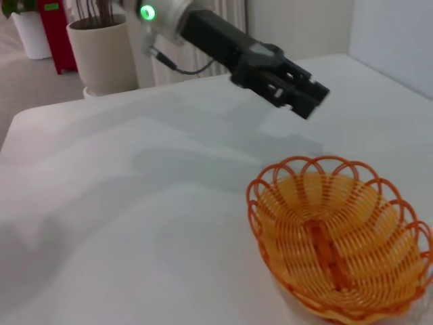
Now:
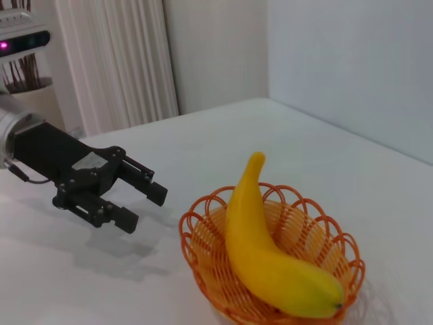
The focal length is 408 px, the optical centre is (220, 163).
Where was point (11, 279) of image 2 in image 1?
[90, 220]
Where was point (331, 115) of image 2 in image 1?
[417, 82]
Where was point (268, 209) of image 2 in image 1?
[338, 183]
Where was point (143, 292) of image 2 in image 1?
[208, 249]
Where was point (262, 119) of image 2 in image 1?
[339, 79]
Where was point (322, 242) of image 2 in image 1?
[394, 227]
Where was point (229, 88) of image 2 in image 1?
[304, 37]
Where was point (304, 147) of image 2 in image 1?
[383, 115]
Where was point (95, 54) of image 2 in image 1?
out of view
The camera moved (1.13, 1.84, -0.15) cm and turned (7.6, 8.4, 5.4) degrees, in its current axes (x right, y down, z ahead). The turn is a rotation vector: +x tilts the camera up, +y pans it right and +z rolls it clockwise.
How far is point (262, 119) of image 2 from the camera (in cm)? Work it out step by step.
Match in image 1: (339, 79)
Lens distortion: small
Without the rotation = (339, 79) rotated by (-7.6, -8.4, -5.4) degrees = (269, 128)
Shift in y = 128 − 119 = 9 px, too small to triangulate
Depth by eye ≈ 70.7 cm
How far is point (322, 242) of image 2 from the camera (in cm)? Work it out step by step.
Match in image 1: (394, 227)
Lens distortion: small
Without the rotation = (394, 227) rotated by (-7.6, -8.4, -5.4) degrees = (338, 265)
Shift in y = 265 − 242 = 23 px
Pixels from centre = 265 − 163 = 102 px
Depth = (focal length × move down − pixels from centre × move ahead) / shift = (408 × 1.84 − 102 × (-0.15)) / 23 = (750.72 − (-15.3)) / 23 = 766.02 / 23 = 33.3 cm
